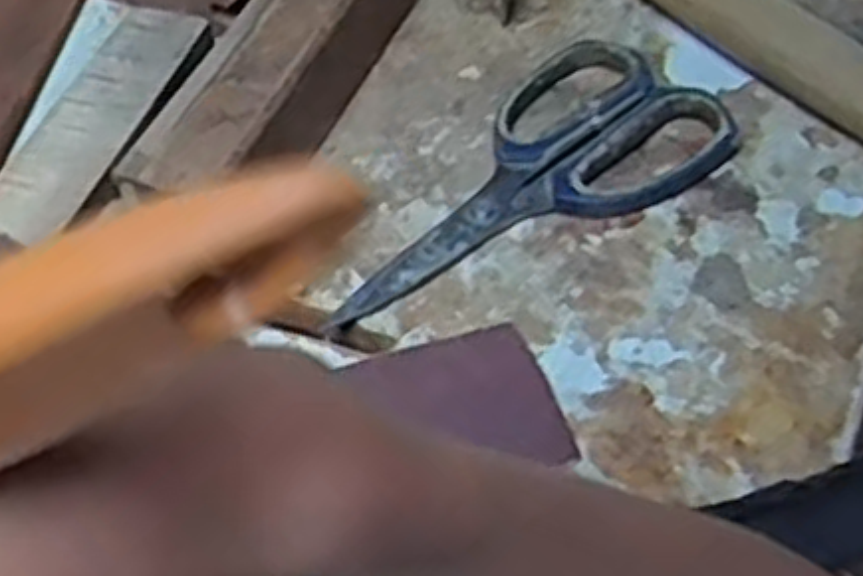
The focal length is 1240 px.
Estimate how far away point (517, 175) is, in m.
0.487
